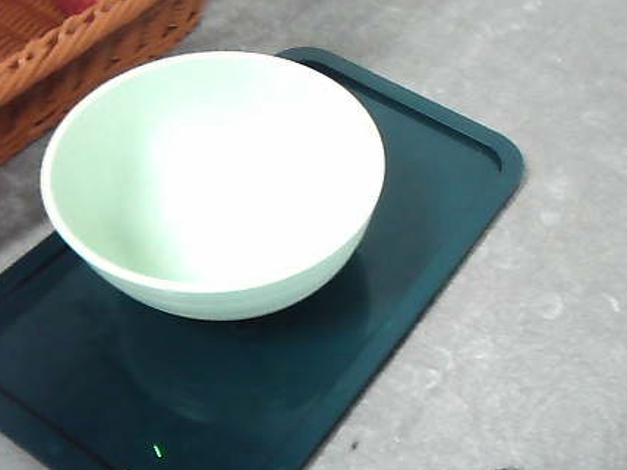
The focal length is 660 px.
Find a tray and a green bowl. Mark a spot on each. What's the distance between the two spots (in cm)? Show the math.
Tray: pixel (249, 410), depth ≈ 27.3 cm
Green bowl: pixel (211, 177), depth ≈ 31.6 cm
Difference in the image plane ≈ 11.0 cm
Depth difference = 31.6 - 27.3 = 4.3 cm
Distance = √(difference in the image plane² + depth difference²) = √(11.0² + 4.3²) = 11.8 cm
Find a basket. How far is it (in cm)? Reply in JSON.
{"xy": [50, 60], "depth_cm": 29.5}
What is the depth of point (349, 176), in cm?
28.7
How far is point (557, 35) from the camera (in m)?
0.43
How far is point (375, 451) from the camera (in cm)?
27.3
